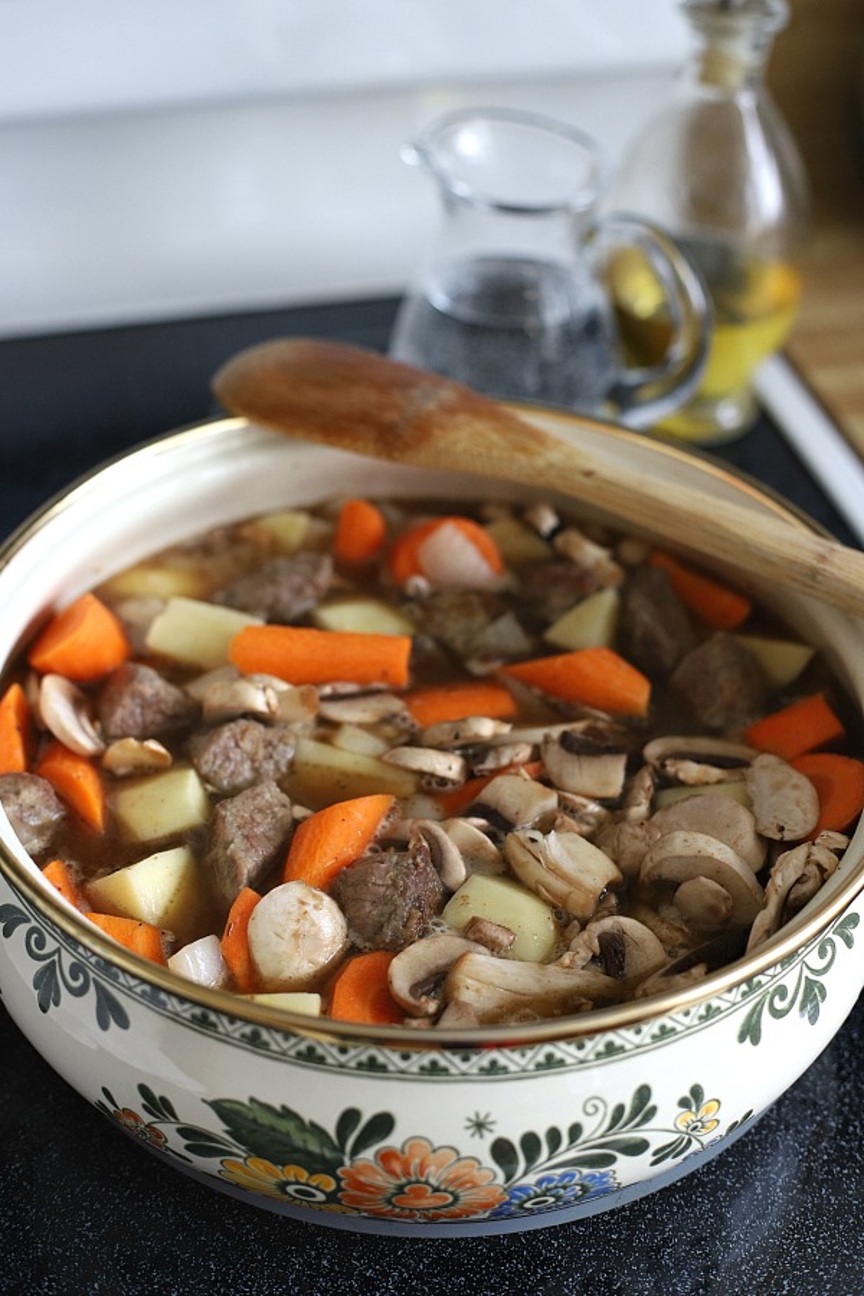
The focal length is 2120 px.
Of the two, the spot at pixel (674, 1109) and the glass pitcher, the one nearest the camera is the spot at pixel (674, 1109).
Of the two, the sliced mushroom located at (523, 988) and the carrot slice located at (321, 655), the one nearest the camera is the sliced mushroom.
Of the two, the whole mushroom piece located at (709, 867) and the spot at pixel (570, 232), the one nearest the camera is the whole mushroom piece located at (709, 867).
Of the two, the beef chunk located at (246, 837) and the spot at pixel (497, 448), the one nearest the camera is the beef chunk located at (246, 837).
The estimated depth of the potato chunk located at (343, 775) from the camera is 61.2 cm.
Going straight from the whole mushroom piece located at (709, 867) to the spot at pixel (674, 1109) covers 7.6 cm.
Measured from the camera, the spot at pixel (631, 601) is 67.7 cm away.
